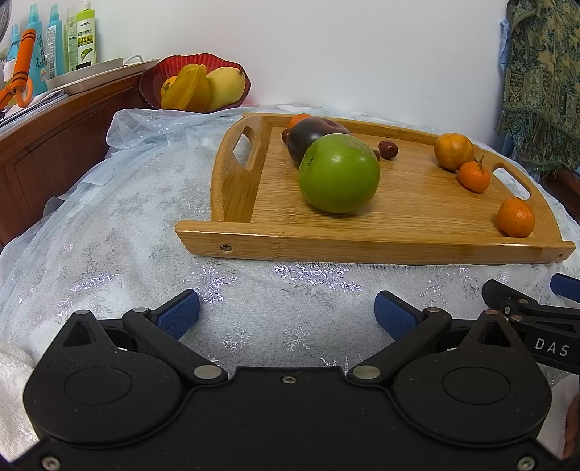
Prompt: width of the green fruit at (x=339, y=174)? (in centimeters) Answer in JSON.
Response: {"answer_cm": 5.7}

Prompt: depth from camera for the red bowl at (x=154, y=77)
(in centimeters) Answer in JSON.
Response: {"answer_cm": 43.2}

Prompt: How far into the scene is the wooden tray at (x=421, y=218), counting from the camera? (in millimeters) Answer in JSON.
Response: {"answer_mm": 211}

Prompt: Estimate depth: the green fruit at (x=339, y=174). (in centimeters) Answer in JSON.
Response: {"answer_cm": 17.2}

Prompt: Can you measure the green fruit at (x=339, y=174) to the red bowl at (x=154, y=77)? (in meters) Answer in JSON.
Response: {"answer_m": 0.478}

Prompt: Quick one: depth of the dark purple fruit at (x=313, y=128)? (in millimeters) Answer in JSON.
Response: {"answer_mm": 233}

